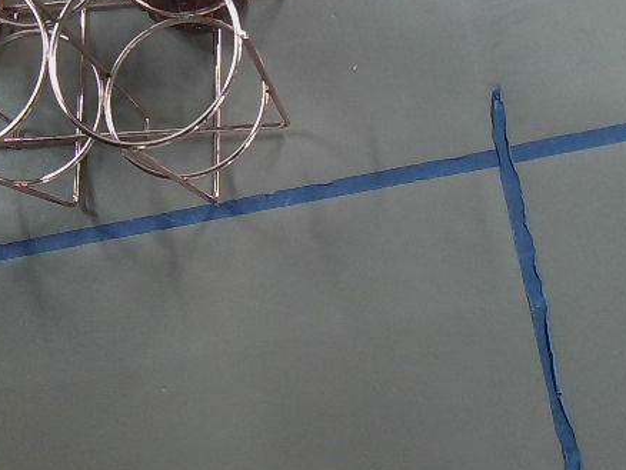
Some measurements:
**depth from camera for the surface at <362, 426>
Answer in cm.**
36.2cm

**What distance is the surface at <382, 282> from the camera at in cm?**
37.2cm

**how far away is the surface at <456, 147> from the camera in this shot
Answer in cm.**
37.7cm

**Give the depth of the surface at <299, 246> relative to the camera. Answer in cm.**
38.0cm

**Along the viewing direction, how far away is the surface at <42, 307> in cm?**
39.5cm

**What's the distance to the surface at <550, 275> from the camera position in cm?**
36.0cm

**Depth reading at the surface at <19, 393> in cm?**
38.9cm

